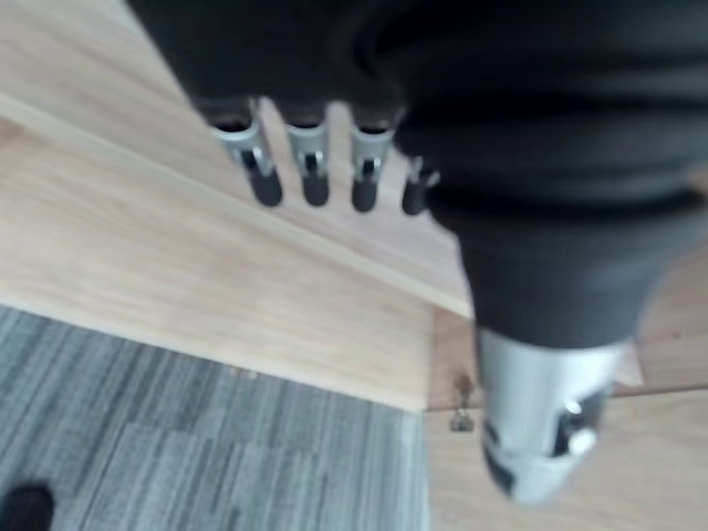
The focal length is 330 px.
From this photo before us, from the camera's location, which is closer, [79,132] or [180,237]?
[79,132]

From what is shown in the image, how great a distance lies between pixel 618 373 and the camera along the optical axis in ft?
1.292

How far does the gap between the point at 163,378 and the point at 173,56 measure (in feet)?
1.976

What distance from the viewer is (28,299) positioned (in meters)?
0.442

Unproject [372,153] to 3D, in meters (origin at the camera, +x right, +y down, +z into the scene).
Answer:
(0.004, -0.046, 0.129)

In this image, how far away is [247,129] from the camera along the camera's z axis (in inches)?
4.09

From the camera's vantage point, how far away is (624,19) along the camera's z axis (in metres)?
0.033

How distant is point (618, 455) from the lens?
422 millimetres

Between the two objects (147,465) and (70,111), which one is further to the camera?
(147,465)

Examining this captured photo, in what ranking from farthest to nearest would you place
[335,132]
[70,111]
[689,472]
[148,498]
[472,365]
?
1. [472,365]
2. [148,498]
3. [689,472]
4. [335,132]
5. [70,111]

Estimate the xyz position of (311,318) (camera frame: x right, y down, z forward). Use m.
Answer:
(-0.097, 0.087, 0.641)

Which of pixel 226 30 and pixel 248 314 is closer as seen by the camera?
pixel 226 30

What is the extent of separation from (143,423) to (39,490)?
0.135m

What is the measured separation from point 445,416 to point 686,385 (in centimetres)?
40.3

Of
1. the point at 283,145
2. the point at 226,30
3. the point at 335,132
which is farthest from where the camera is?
the point at 335,132

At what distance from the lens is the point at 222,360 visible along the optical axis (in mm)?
601

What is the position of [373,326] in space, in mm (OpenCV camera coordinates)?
(24, 115, 708)

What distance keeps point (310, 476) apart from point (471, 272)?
0.680m

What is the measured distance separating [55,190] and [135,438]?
388 millimetres

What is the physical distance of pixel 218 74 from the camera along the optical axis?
6.3cm

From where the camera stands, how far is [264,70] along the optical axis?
6.0cm

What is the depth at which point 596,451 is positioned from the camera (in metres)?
0.445

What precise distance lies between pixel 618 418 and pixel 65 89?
0.624 metres
